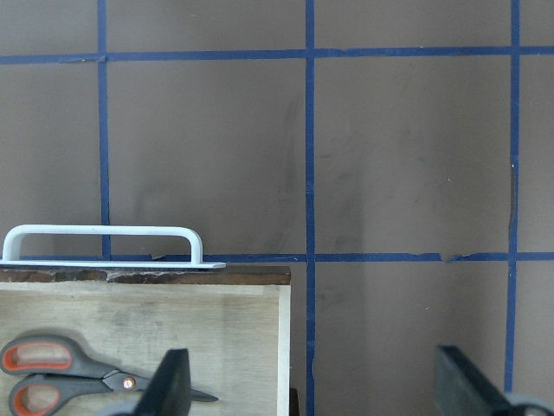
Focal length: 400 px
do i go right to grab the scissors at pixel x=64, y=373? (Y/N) N.
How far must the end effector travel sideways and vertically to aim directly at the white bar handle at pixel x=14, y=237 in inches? Just 9.3 inches to the left and 0.7 inches up.
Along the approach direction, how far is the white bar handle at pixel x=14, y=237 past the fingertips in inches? 7.1 inches or so.
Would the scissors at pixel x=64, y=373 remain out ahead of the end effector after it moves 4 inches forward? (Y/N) Y.
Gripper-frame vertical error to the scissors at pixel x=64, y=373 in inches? About 4.3 inches down.
